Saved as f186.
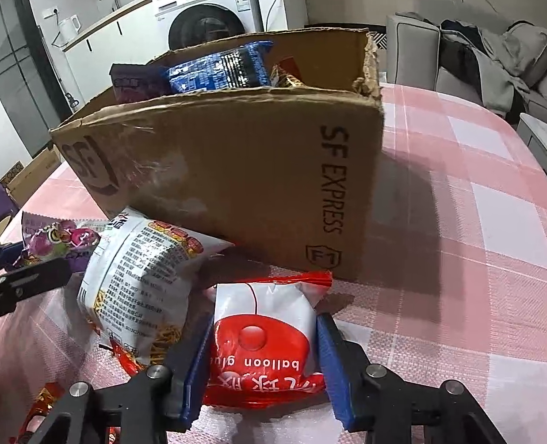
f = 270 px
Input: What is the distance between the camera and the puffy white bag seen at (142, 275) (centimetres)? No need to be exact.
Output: 13 centimeters
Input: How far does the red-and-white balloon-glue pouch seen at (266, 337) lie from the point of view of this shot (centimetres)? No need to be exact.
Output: 9 centimeters
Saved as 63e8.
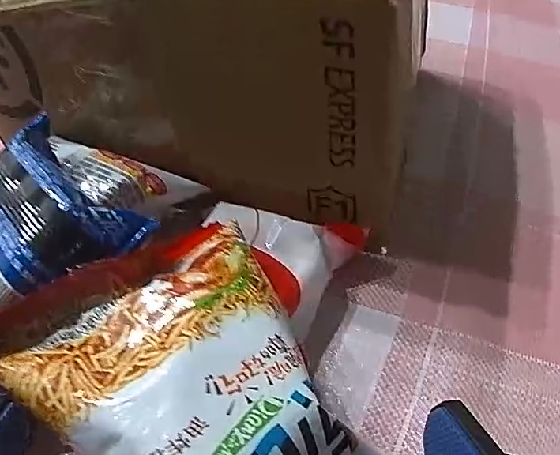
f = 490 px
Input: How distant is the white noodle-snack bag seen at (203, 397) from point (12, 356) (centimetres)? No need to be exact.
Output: 6 centimeters
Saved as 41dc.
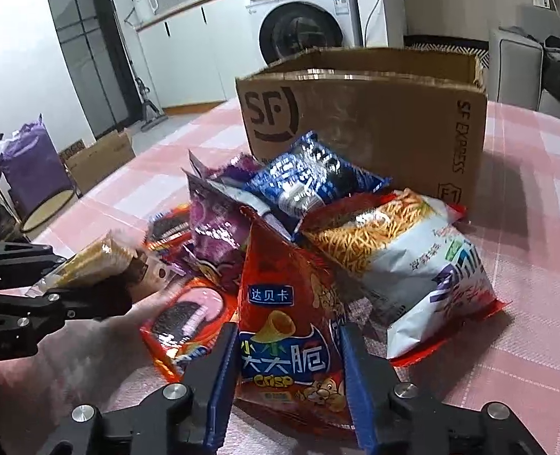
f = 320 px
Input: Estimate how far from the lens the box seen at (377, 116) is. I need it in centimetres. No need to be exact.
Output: 23 centimeters
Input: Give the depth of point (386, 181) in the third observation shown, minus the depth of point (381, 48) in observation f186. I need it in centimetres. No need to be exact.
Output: -155 centimeters
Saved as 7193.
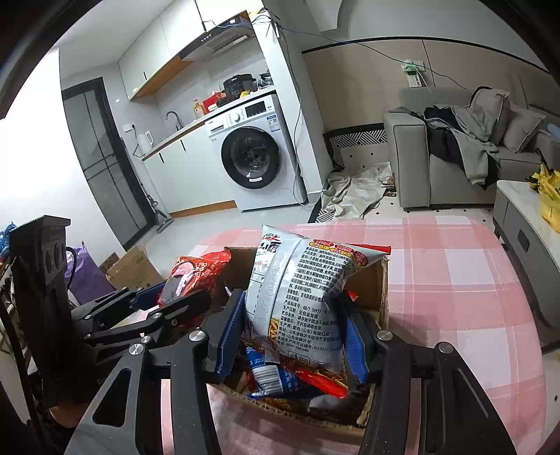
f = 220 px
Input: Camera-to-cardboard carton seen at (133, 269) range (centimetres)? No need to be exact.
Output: 125 centimeters
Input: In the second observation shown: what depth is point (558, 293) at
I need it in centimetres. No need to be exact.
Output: 19 centimeters
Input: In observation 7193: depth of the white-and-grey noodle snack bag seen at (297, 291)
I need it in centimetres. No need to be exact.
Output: 10 centimeters
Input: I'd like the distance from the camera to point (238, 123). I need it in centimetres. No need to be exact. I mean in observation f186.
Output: 10 centimeters
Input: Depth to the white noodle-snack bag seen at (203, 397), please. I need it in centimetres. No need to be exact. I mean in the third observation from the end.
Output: 11 centimeters
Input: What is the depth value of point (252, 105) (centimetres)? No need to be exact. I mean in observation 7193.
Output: 149 centimeters
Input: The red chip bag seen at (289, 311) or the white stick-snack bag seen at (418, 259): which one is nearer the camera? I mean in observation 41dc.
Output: the red chip bag
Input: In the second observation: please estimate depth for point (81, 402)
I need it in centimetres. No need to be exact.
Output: 11 centimeters
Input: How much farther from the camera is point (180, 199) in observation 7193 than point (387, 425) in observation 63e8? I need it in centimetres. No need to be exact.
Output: 238 centimeters
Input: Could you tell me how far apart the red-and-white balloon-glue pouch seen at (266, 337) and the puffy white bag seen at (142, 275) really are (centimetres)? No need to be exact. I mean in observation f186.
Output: 8 centimeters
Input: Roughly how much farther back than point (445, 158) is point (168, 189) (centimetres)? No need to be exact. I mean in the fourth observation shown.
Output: 147 centimeters
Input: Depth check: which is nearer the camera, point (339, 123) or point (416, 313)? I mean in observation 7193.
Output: point (416, 313)
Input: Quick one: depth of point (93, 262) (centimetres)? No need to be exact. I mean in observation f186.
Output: 14 centimeters
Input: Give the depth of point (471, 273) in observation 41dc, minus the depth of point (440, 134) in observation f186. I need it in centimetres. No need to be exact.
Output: -14 centimeters
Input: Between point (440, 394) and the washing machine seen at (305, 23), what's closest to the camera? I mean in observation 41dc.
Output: point (440, 394)
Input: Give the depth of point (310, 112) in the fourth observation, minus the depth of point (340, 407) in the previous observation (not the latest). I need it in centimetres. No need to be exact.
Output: 166 centimeters
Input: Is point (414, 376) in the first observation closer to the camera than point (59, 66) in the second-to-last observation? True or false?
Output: true
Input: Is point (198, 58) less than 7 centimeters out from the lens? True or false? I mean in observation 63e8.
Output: false
